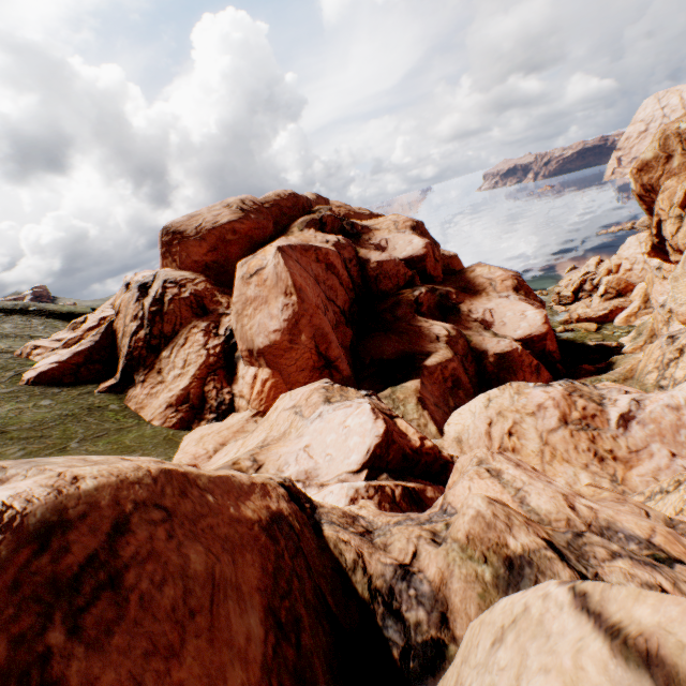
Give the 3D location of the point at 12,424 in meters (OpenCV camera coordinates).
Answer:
(-24.82, 6.16, 25.75)

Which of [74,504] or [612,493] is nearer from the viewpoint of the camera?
[74,504]

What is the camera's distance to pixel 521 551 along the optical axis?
9.89 ft

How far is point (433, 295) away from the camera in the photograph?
119 feet

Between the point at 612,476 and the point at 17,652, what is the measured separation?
19.1 meters

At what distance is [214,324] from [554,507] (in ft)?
106

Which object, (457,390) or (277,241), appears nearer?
(457,390)

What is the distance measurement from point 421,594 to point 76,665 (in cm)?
269

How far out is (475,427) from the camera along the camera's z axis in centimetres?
1819

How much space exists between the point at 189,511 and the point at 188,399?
30.5m

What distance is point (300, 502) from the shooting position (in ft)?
13.1

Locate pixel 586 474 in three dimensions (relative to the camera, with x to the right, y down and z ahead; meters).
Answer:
(10.69, 5.75, 15.03)

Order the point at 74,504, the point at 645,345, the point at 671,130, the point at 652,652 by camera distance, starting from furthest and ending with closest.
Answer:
the point at 645,345, the point at 671,130, the point at 74,504, the point at 652,652

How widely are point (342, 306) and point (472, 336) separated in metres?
12.9

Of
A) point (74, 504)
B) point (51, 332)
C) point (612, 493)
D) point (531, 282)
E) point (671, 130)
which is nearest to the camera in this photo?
point (74, 504)

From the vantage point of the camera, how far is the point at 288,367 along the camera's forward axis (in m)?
25.9

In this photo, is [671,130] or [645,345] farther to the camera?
[645,345]

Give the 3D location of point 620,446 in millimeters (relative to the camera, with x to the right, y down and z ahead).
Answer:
(12616, 4710, 15617)

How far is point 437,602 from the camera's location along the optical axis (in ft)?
9.93

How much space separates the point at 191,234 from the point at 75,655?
3959cm

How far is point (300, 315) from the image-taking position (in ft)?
82.0

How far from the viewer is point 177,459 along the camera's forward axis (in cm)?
2150

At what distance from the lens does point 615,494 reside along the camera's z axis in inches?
215
